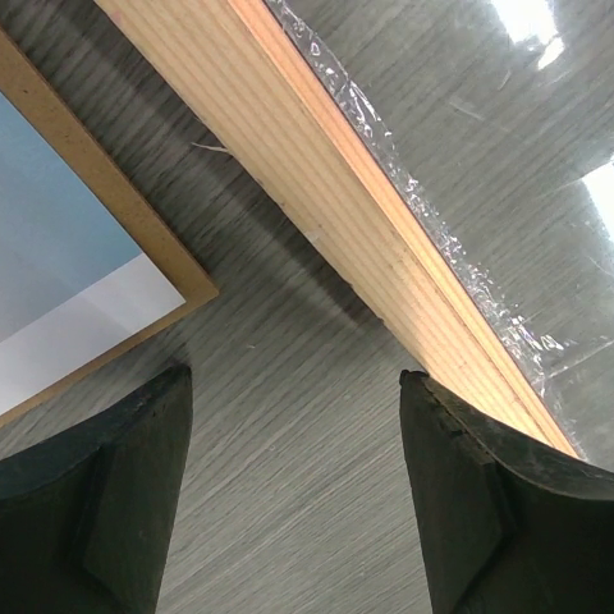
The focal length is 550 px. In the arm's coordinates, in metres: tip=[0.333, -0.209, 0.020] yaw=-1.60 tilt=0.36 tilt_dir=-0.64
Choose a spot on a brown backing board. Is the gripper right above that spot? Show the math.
Brown backing board: at (81, 155)
Where the gripper would land: (289, 363)
Offset right in the picture ≈ -0.042 m
Offset up in the picture ≈ 0.064 m
Picture right, in the arm's axes = (cos(yaw), sin(yaw)) = (cos(-1.60), sin(-1.60)) = (-0.029, -1.000)
Picture up, in the arm's axes = (-sin(yaw), cos(yaw)) = (1.000, -0.029)
Move = offset right · picture right + offset up · picture up = -0.042 · (-0.029, -1.000) + 0.064 · (1.000, -0.029) = (0.065, 0.040) m
Goal = tip + move = (0.333, -0.209) + (0.065, 0.040) = (0.398, -0.169) m
Length of the move = √(0.065² + 0.040²) = 0.076 m
Lined up (within 0.02 m)? 0.076 ≥ 0.02, so no
